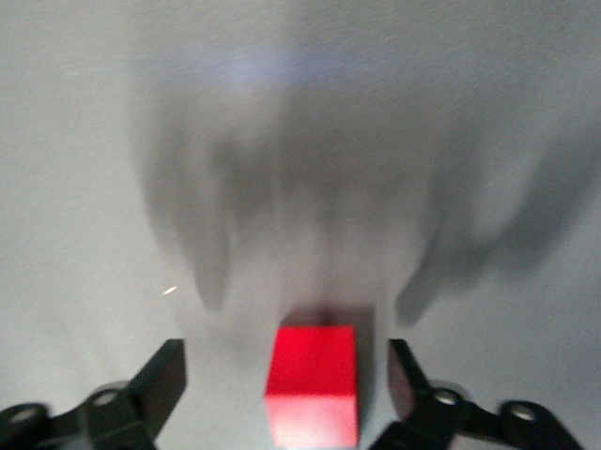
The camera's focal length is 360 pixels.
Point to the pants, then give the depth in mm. Not in the image.
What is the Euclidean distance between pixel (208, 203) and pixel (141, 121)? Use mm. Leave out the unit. 36
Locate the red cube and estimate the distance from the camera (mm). (313, 384), 136 millimeters
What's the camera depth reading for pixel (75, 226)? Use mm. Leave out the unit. 148
